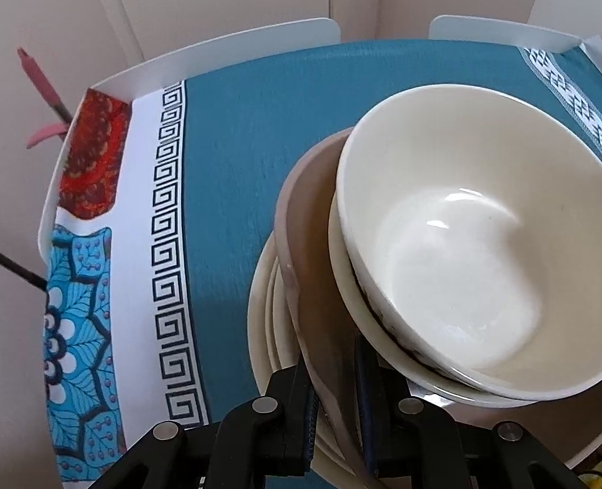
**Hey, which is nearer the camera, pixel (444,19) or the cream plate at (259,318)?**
cream plate at (259,318)

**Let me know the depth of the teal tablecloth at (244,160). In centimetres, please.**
21.0

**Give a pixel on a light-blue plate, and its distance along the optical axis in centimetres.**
Can't see any light-blue plate.

